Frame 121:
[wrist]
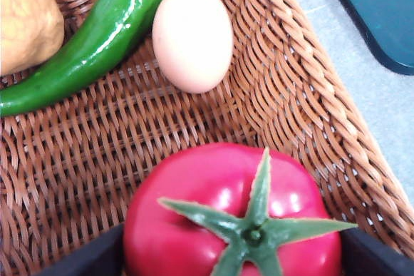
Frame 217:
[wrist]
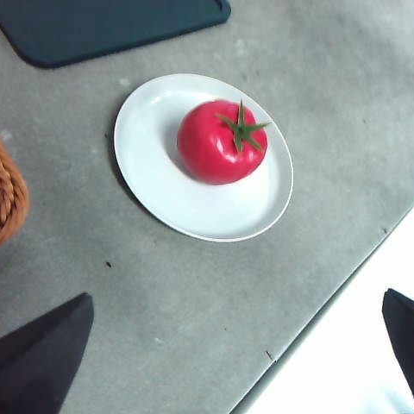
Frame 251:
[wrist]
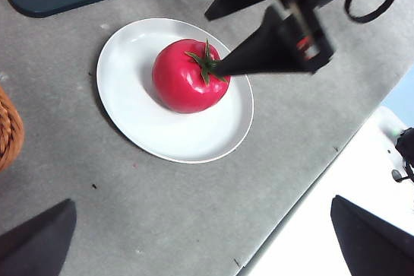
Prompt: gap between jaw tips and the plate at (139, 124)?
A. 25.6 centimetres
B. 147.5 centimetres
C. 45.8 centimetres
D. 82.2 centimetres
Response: A

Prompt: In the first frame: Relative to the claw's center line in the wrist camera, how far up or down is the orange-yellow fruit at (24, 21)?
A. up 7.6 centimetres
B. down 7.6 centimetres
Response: A

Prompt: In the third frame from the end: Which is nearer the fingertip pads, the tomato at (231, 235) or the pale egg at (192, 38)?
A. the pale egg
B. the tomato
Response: B

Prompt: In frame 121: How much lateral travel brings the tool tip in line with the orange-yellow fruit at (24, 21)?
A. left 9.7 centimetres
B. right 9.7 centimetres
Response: A

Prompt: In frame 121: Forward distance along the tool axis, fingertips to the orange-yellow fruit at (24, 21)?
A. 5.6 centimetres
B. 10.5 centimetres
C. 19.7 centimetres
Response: A

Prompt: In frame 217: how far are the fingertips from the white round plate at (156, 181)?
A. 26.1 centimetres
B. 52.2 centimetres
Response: A

